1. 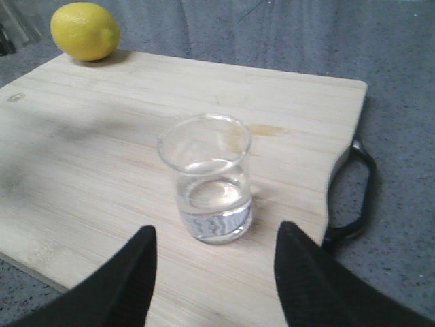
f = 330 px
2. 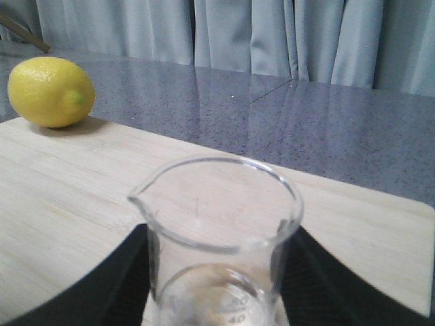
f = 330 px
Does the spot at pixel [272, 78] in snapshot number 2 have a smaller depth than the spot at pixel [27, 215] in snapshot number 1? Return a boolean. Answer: false
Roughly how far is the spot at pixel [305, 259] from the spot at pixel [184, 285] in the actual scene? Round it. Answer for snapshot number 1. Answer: 10 cm
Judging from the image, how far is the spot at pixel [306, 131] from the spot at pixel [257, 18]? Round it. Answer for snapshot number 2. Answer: 28 cm
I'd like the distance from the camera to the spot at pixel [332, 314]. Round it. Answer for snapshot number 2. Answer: 7 cm
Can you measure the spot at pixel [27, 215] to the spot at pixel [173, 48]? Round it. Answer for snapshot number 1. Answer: 31 cm
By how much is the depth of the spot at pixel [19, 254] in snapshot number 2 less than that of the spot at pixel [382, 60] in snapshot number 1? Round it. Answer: 22 cm
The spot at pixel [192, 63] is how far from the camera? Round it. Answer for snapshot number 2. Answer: 65 cm
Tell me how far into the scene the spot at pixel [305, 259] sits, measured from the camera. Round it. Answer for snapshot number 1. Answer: 9 cm
